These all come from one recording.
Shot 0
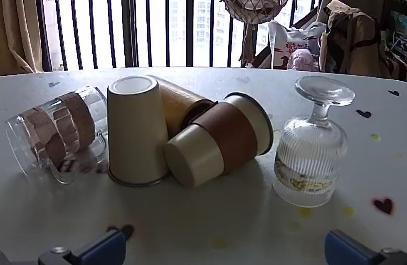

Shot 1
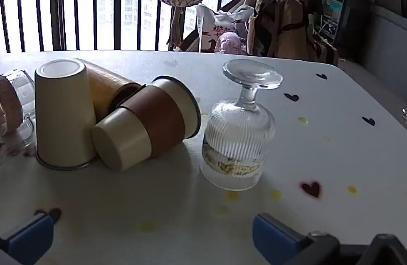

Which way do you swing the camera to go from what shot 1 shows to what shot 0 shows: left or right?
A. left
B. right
A.
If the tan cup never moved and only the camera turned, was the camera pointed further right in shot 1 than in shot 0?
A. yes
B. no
A.
